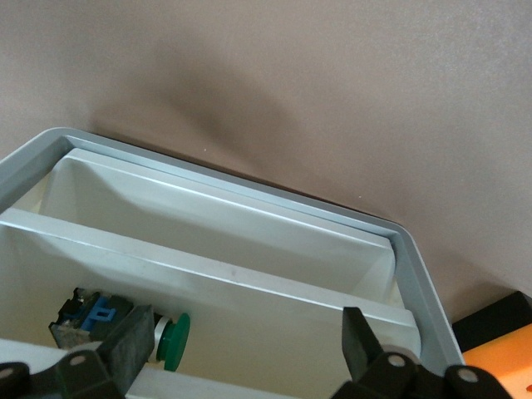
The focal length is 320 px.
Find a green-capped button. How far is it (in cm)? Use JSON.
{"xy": [171, 341], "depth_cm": 19.8}
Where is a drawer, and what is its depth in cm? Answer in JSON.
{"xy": [249, 188], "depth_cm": 24.0}
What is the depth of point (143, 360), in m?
0.14
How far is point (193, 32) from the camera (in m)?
0.19
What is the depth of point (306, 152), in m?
0.23
